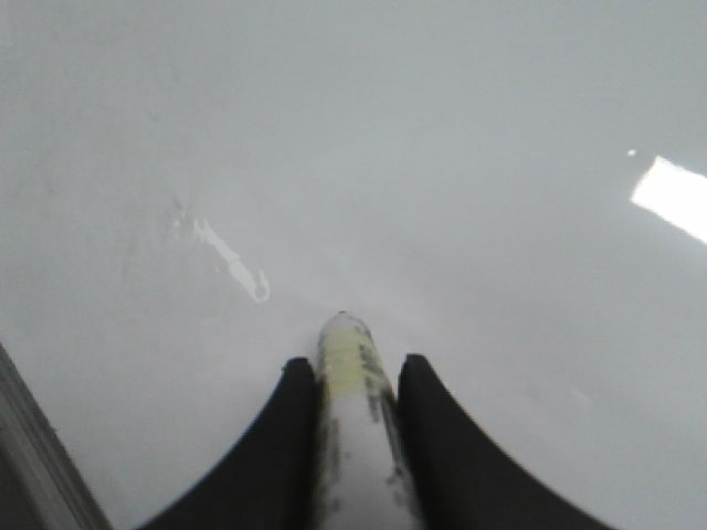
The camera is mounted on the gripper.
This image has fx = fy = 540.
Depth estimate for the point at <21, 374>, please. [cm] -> 21.5 cm
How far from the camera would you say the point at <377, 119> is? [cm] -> 19.7 cm
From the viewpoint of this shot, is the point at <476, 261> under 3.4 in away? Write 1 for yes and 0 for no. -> 0
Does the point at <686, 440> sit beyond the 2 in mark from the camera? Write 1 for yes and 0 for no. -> 1
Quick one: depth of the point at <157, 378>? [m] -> 0.196 m
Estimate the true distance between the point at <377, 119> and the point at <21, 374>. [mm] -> 170 mm
